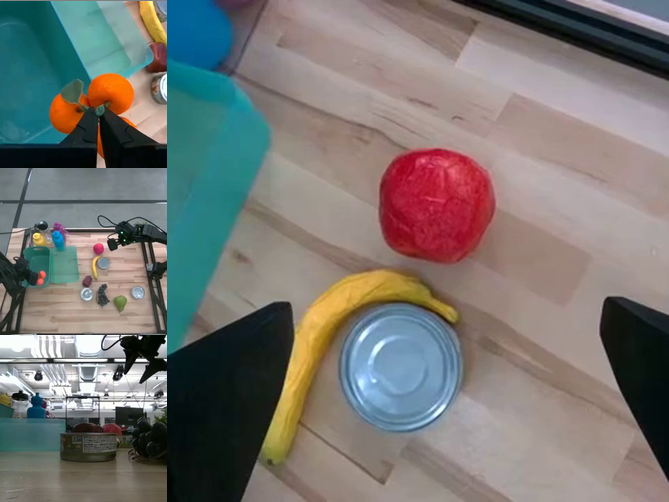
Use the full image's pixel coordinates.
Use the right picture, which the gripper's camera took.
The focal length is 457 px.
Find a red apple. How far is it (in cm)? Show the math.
Pixel: (436, 205)
Edge pixels: (379, 205), (495, 205)
Size in the image = 495 - 379 = 116 px
True size ≈ 7.4 cm
Distance = focal length · true size / size in the image = 457 · 7.4 / 116 = 29.2 cm
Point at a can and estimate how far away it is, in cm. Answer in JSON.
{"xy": [400, 366], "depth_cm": 31.1}
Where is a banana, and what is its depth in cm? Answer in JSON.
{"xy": [320, 348], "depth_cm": 32.9}
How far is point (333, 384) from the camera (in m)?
0.35
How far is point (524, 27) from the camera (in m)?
0.36
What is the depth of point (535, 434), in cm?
31.1
